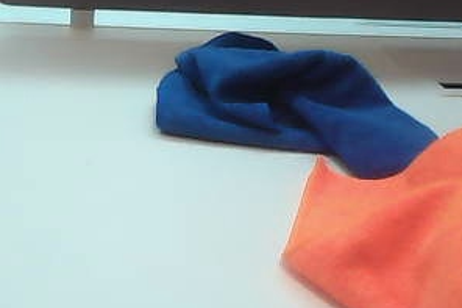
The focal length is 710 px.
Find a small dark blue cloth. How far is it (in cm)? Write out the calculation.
Position in the image: (236, 89)
Endpoints: (288, 149), (311, 50)
Size in pixels = sqrt((311 - 288)**2 + (149 - 50)**2) = 102 px
Physical size ~ 7.7 cm
Depth = focal length * physical size / size in pixels = 710 * 7.7 / 102 = 53.6 cm
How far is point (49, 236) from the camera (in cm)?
39.3
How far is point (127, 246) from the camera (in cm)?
39.2
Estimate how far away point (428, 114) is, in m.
0.587
